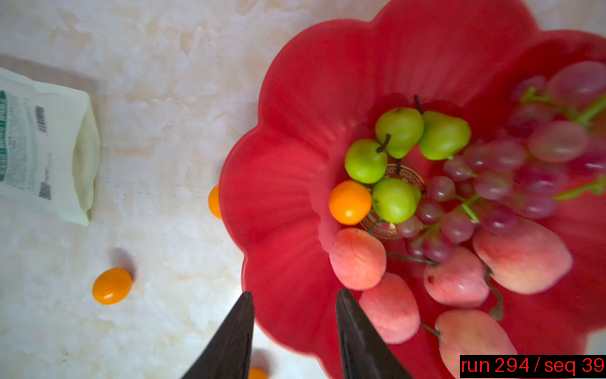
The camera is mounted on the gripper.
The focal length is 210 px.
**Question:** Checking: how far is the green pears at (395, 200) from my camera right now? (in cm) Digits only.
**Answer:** 15.0

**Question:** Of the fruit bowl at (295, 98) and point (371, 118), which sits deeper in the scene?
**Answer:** point (371, 118)

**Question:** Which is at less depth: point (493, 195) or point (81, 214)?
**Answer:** point (493, 195)

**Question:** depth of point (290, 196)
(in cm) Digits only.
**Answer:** 17.9

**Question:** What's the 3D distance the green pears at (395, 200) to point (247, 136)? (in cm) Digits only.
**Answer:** 11.1

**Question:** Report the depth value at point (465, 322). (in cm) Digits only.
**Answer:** 13.6

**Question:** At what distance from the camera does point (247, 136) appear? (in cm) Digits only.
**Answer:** 14.3

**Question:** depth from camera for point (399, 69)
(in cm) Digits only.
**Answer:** 14.5

